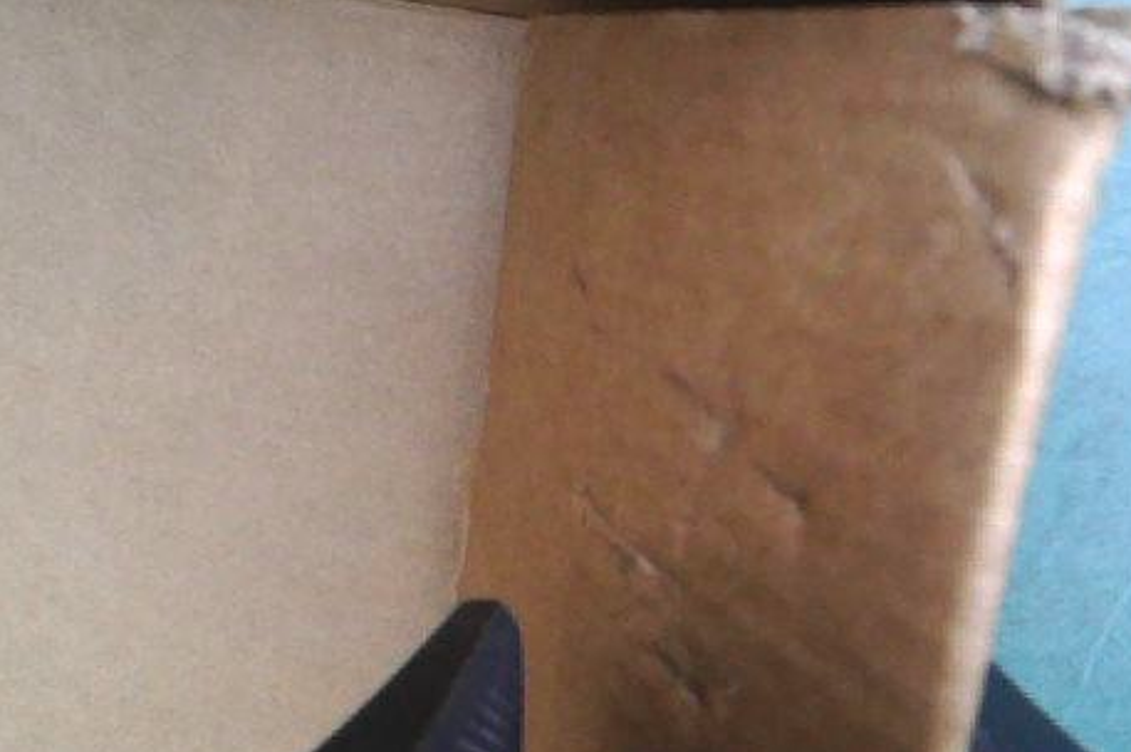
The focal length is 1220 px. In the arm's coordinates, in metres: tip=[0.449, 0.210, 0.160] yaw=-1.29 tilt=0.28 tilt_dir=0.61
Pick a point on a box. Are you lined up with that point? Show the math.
Box: pixel (471, 228)
Spot straight below the gripper: (697, 692)
Gap right in the picture ≈ -0.040 m
Gap up in the picture ≈ 0.047 m
Picture right, in the arm's axes = (cos(yaw), sin(yaw)) = (cos(-1.29), sin(-1.29)) = (0.277, -0.961)
Picture up, in the arm's axes = (-sin(yaw), cos(yaw)) = (0.961, 0.277)
Move = gap right * picture right + gap up * picture up = -0.040 * (0.277, -0.961) + 0.047 * (0.961, 0.277) = (0.034, 0.051) m
Goal = tip + move = (0.449, 0.210) + (0.034, 0.051) = (0.483, 0.261) m
Distance to move = sqrt(0.034^2 + 0.051^2) = 0.061 m
Lined up (within 0.02 m)? 0.061 >= 0.02, so no
